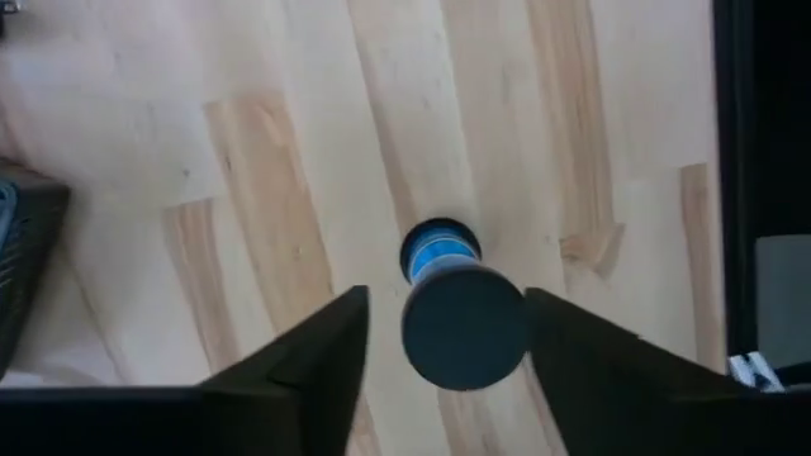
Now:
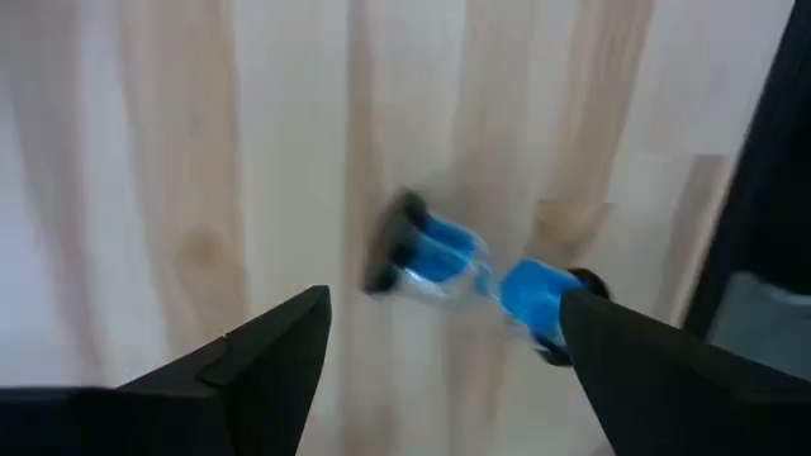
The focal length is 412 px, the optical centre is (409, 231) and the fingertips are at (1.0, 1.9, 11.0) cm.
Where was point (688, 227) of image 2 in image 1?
[697, 222]
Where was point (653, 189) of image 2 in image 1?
[653, 203]
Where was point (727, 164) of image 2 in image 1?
[709, 167]
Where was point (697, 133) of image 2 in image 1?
[672, 150]
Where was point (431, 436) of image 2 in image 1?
out of view
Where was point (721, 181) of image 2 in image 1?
[711, 181]
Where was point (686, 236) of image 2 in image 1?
[698, 230]
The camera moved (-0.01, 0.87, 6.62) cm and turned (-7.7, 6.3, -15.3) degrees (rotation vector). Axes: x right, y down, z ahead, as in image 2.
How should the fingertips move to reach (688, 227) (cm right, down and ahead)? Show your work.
In image 1: (697, 222)
Lens distortion: small
Corrected for the turn = (697, 222) rotated by (7.7, -6.3, 15.3) degrees = (634, 235)
Disparity in x = 634 - 688 = -54 px
Pixels from centre = 634 - 409 = 225 px
Depth = (focal length * move right - pixels from centre * move ahead) / disparity = (412 * (-0.01) - 225 * 6.62) / (-54) = (-4.12 - 1489.5) / (-54) = -1493.62 / (-54) = 27.7 cm
Right of the camera ~ 19.1 cm
Down from the camera ~ -0.3 cm
Offset = (right, down, depth) - fingertips = (19.1, -0.3, 27.7) - (1.0, 1.9, 11.0) = (18.1, -2.2, 16.7) cm
Between the fingers? no
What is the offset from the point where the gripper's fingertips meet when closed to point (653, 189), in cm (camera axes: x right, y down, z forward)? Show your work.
In image 1: (653, 203)
Lens distortion: small
Corrected for the turn = (653, 203) rotated by (7.7, -6.3, 15.3) degrees = (603, 207)
Disparity in x = 603 - 653 = -50 px
Pixels from centre = 603 - 409 = 194 px
Depth = (focal length * move right - pixels from centre * move ahead) / disparity = (412 * (-0.01) - 194 * 6.62) / (-50) = (-4.12 - 1284.28) / (-50) = -1288.4 / (-50) = 25.8 cm
Right of the camera ~ 15.4 cm
Down from the camera ~ -2.7 cm
Offset = (right, down, depth) - fingertips = (15.4, -2.7, 25.8) - (1.0, 1.9, 11.0) = (14.4, -4.6, 14.8) cm
Between the fingers? no
